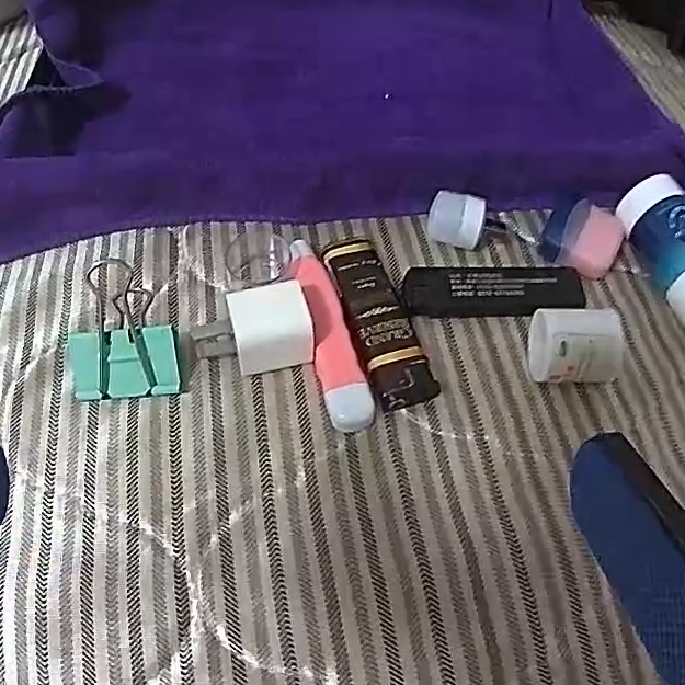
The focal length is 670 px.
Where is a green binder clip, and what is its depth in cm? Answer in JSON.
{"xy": [125, 362], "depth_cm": 24.7}
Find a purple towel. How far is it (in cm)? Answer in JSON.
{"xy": [337, 98], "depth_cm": 36.7}
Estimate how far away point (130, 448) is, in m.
0.234
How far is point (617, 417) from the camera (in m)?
0.235
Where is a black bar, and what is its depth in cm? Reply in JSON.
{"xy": [495, 293], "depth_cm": 26.7}
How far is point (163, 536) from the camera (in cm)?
21.1
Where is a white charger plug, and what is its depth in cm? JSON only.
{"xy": [267, 329], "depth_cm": 24.2}
